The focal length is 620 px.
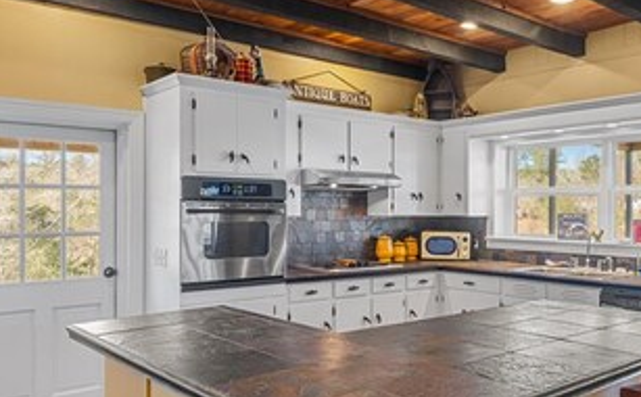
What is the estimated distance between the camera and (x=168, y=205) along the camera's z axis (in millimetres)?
4060

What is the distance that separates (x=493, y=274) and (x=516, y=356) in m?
2.74

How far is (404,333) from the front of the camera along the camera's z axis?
2.34 metres

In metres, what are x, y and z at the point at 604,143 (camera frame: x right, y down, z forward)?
(2.22, -0.43, 4.61)

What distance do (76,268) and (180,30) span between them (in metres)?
1.73

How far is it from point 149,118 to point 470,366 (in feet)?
10.2

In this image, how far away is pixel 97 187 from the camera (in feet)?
14.2

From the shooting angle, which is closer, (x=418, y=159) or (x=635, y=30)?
(x=635, y=30)

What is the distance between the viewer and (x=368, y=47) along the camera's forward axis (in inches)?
208

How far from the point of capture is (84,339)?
93.6 inches

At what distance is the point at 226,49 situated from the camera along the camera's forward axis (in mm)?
4229

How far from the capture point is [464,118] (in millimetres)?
5404

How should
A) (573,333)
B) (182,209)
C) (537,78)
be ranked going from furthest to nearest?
(537,78) → (182,209) → (573,333)

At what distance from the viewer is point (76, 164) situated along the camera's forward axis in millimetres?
4258

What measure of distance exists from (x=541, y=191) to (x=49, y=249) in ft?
12.3

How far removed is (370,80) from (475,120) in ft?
3.35

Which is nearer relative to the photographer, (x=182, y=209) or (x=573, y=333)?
(x=573, y=333)

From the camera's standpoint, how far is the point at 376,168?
513cm

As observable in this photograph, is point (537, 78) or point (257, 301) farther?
point (537, 78)

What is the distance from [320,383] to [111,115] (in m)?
3.03

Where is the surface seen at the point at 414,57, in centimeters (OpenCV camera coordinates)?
(88, -128, 562)

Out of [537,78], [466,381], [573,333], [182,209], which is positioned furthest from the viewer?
[537,78]

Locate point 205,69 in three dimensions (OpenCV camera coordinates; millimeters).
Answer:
(-708, -815, 4123)
